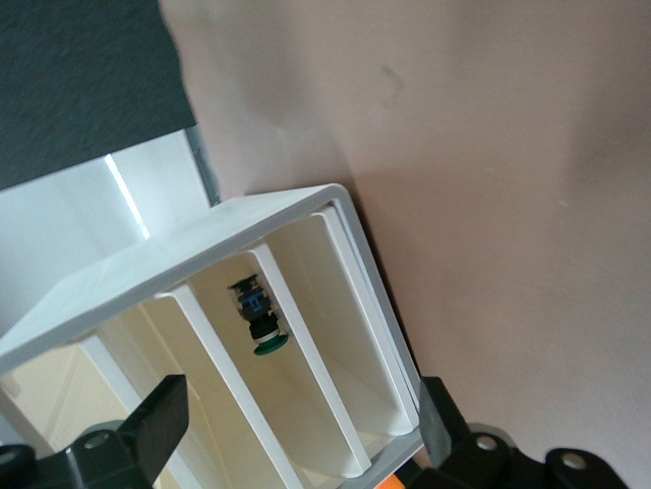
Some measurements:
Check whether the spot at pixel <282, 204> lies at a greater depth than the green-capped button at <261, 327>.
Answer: no
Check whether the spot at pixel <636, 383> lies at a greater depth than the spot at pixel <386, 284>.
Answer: no
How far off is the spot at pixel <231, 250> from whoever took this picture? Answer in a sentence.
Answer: It's 29.6 centimetres away.
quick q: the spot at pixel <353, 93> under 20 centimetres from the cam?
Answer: no
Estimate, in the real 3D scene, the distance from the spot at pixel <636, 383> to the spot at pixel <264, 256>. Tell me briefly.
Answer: approx 24.4 centimetres
